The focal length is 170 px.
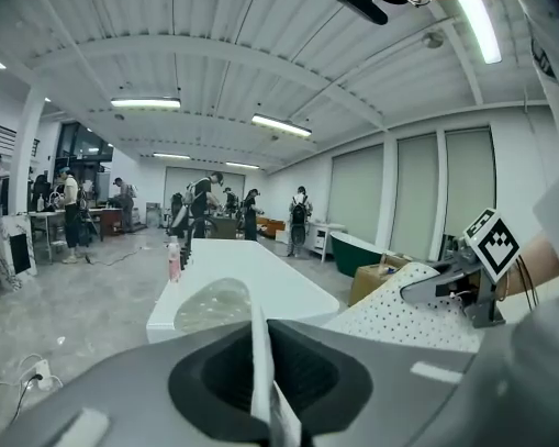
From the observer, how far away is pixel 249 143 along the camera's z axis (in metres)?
4.660

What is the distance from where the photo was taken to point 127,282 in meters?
1.454

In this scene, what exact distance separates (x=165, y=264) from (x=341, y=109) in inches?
160.71

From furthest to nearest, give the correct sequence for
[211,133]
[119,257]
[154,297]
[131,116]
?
[211,133] → [131,116] → [119,257] → [154,297]

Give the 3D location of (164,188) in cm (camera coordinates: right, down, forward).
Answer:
(-404.5, -133.2, 505.7)

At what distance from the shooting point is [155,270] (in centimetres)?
194.5

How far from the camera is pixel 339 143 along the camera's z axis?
146.68 inches

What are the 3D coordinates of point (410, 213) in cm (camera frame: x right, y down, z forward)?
(237.7, -22.1, 264.0)

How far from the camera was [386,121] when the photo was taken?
8.636 feet

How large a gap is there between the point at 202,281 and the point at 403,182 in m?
3.556

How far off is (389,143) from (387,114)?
543mm

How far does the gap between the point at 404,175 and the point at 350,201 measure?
133.6cm

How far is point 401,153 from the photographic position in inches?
109.15

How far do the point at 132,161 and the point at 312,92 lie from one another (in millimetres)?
6050

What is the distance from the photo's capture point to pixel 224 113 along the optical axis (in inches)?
121.27

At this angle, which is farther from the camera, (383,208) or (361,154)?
(361,154)

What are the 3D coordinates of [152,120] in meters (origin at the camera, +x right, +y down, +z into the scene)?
(-2.865, -2.492, 2.901)

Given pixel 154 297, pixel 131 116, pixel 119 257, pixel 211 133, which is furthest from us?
pixel 211 133

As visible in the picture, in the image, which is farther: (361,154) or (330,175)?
(330,175)

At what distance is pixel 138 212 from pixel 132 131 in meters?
2.950

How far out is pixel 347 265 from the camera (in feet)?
9.198

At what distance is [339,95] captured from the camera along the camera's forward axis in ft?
7.079

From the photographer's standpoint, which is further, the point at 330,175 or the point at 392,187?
the point at 330,175
